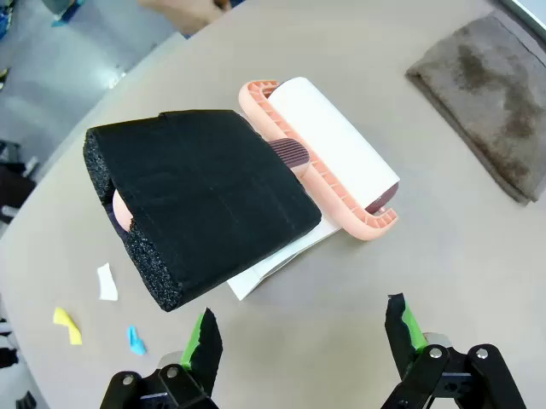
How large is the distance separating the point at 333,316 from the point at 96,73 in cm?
185.7

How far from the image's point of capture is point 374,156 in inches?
7.32

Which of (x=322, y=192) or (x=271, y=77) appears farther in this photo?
(x=271, y=77)

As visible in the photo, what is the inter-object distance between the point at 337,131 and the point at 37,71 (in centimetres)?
237.9

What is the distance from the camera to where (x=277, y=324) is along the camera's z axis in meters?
0.23

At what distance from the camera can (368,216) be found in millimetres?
178

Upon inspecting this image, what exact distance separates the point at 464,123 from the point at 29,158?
2.17 m

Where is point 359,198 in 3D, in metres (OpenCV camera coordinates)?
(0.052, -0.006, 0.180)

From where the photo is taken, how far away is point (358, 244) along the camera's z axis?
0.23 metres

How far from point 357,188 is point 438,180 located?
9.7 centimetres

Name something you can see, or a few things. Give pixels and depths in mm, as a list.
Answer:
- lint roller [333, 149]: 188 mm

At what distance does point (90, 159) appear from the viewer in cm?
10.9

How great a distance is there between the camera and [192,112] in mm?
142

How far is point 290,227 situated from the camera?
131 mm

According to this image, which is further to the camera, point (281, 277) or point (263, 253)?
point (281, 277)

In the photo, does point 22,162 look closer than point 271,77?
No

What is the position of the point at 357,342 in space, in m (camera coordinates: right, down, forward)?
(0.066, 0.104, 0.219)

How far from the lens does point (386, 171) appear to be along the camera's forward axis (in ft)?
0.60
